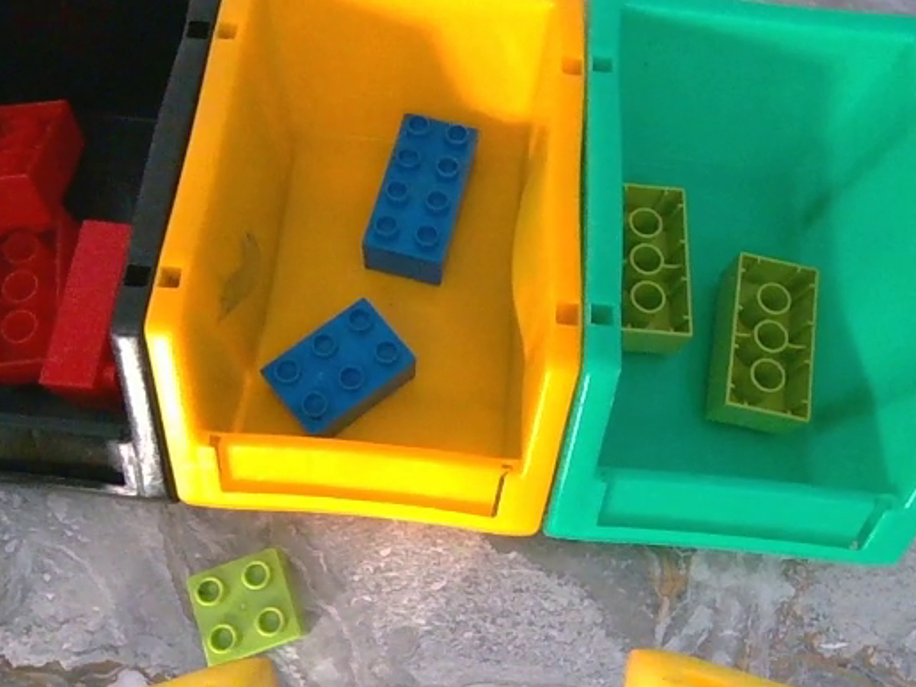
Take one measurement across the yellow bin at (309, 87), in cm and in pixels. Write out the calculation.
Actual span ≈ 12.1 cm
Opposite edges: (161, 263), (580, 267)
Span in the image = sqrt((580 - 161)^2 + (267 - 263)^2) = 419 px
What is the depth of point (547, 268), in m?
0.207
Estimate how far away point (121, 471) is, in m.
0.224
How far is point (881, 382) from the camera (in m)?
0.233
